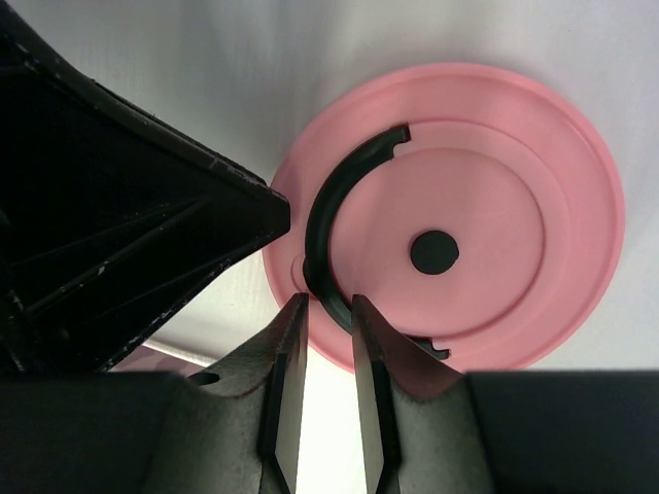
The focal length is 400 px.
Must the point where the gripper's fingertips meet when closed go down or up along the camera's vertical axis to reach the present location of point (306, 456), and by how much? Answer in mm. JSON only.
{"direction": "down", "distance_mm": 91}

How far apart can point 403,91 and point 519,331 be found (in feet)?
0.32

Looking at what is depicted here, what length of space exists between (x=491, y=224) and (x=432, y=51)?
6.1 cm

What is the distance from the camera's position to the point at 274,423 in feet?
0.26

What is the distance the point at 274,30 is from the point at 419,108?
2.19 inches

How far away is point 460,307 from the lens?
0.15m

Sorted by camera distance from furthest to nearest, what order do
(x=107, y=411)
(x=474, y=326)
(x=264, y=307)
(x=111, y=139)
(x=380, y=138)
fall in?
1. (x=264, y=307)
2. (x=474, y=326)
3. (x=380, y=138)
4. (x=111, y=139)
5. (x=107, y=411)

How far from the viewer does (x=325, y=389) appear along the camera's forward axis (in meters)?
0.20

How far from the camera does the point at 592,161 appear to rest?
123 millimetres

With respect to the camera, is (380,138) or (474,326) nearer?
(380,138)

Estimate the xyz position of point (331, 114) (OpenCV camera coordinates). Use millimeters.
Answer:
(-1, -43, 127)

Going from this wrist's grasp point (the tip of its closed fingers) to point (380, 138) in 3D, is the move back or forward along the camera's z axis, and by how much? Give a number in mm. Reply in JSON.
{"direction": "back", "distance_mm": 22}

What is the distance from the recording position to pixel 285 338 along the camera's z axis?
10.1 centimetres

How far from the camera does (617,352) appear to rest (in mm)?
172

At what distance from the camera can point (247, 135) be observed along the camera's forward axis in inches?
5.83

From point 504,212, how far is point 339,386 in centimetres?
11.2

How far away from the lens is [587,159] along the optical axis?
0.404ft

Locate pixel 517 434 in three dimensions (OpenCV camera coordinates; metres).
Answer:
(0.014, 0.014, 0.031)

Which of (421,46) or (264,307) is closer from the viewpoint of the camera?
(421,46)

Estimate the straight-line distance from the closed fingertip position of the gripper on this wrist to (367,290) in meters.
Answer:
0.02

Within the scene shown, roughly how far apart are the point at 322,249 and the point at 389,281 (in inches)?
1.10

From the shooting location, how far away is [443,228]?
0.461 feet

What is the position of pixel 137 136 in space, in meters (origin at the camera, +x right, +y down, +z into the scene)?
(-0.042, -0.024, 0.085)

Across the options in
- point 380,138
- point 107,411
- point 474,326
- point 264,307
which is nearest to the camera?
point 107,411

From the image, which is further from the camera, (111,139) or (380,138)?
(380,138)

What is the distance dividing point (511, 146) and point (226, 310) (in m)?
0.13

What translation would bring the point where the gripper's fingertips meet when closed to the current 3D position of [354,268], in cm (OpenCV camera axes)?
(1.0, -1.3, 0.0)
